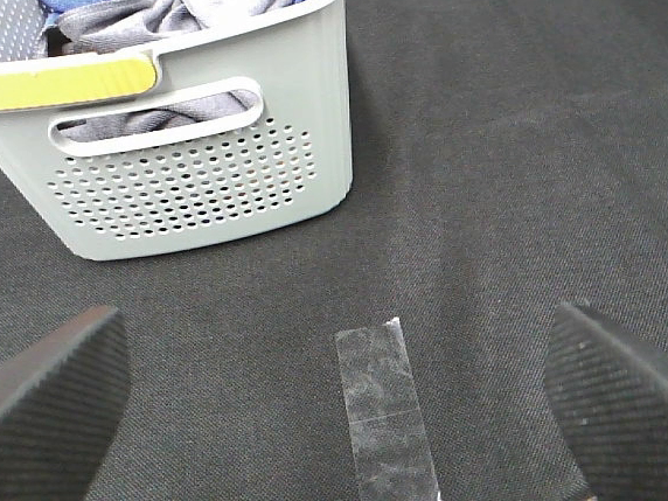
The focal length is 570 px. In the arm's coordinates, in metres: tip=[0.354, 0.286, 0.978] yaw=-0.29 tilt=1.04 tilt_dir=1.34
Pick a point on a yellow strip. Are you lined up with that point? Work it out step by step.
Yellow strip: pixel (65, 83)
Going straight down, the gripper lands: below the picture
Gap right in the picture ≈ -0.143 m
Gap up in the picture ≈ 0.180 m
Picture right, in the arm's axes = (cos(yaw), sin(yaw)) = (cos(-0.29), sin(-0.29)) = (0.958, -0.286)
Picture up, in the arm's axes = (-sin(yaw), cos(yaw)) = (0.286, 0.958)
Move = gap right × picture right + gap up × picture up = -0.143 × (0.958, -0.286) + 0.180 × (0.286, 0.958) = (-0.086, 0.213) m
Target = tip + move = (0.354, 0.286) + (-0.086, 0.213) = (0.268, 0.499) m
Length of the move = √((-0.086)² + 0.213²) = 0.230 m
Lined up (within 0.02 m)? 0.230 ≥ 0.02, so no
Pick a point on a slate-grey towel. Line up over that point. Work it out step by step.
Slate-grey towel: pixel (189, 0)
Going straight down, the gripper lands: below the picture
Gap right in the picture ≈ -0.132 m
Gap up in the picture ≈ 0.377 m
Picture right, in the arm's axes = (cos(yaw), sin(yaw)) = (cos(-0.29), sin(-0.29)) = (0.958, -0.286)
Picture up, in the arm's axes = (-sin(yaw), cos(yaw)) = (0.286, 0.958)
Move = gap right × picture right + gap up × picture up = -0.132 × (0.958, -0.286) + 0.377 × (0.286, 0.958) = (-0.019, 0.399) m
Target = tip + move = (0.354, 0.286) + (-0.019, 0.399) = (0.335, 0.685) m
Length of the move = √((-0.019)² + 0.399²) = 0.399 m
Lined up before moving (within 0.02 m)? 0.399 ≥ 0.02, so no
